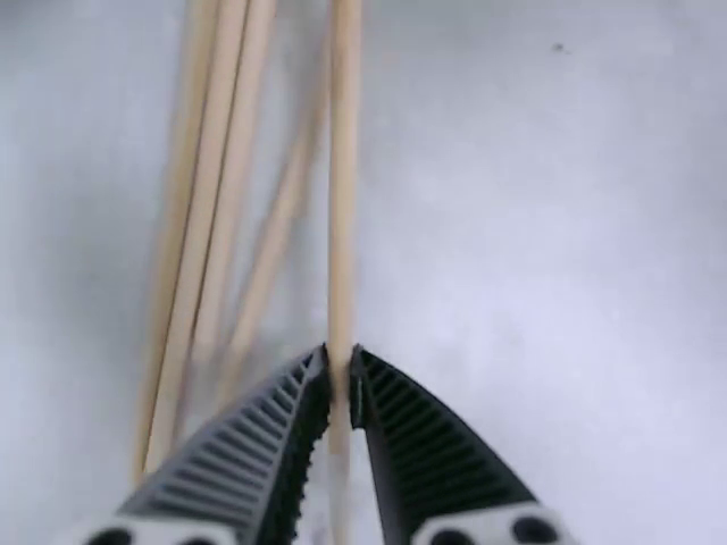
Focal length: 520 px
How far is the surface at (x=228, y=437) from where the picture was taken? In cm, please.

9.9cm.

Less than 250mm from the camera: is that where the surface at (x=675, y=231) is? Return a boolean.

True

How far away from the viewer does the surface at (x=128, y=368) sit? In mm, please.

147mm.

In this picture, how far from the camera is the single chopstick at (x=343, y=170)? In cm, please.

12.0cm.

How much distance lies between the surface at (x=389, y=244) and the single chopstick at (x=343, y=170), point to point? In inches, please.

0.9in.

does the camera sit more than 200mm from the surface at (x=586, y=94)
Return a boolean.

False

